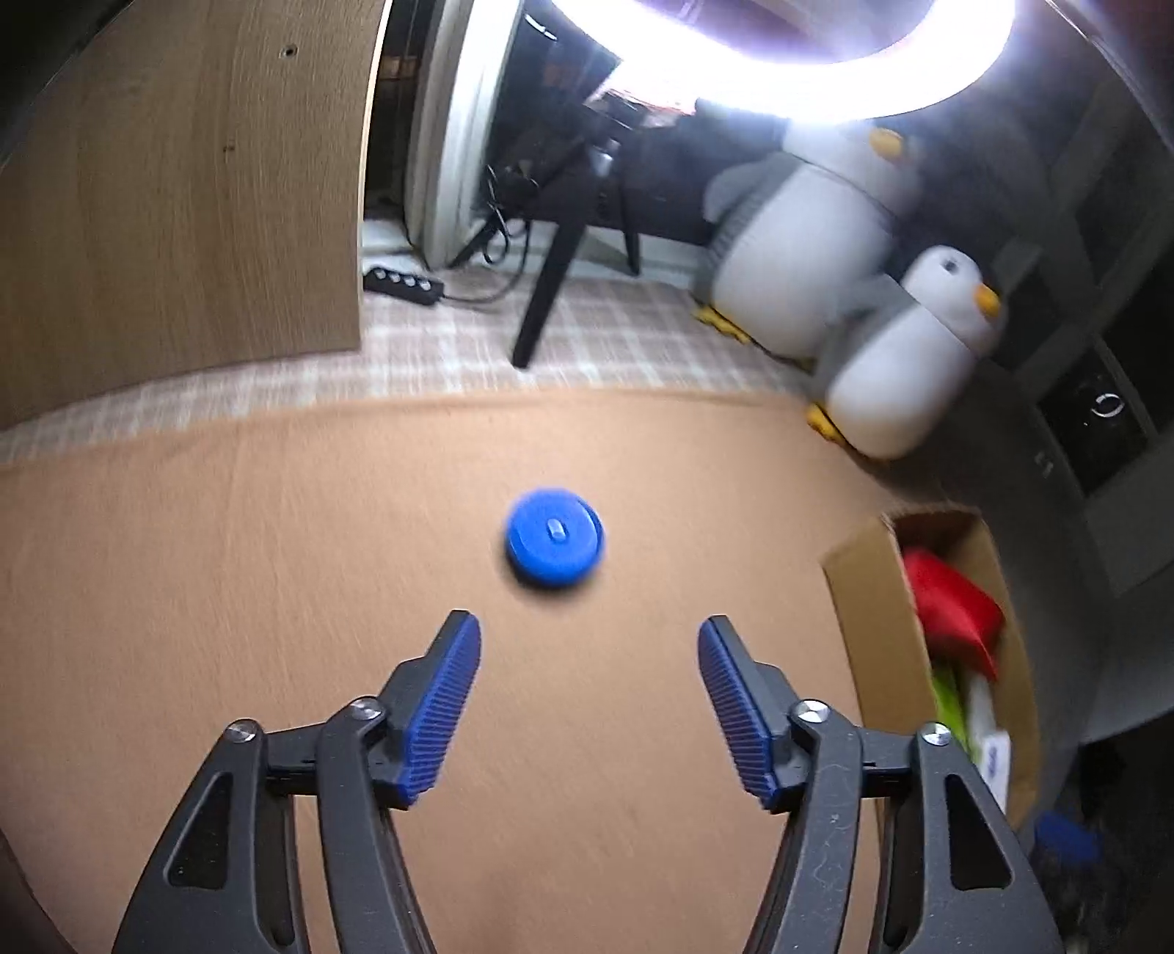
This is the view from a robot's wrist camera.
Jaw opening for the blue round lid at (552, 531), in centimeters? About 4.9 centimeters, judging by the image.
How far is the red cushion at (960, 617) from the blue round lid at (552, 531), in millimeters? Around 264 millimeters, point to point.
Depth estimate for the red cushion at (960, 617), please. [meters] I'd estimate 0.210 meters.
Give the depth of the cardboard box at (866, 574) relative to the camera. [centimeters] About 24.1 centimeters.
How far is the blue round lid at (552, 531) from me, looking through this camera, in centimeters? 22.5 centimeters from the camera.
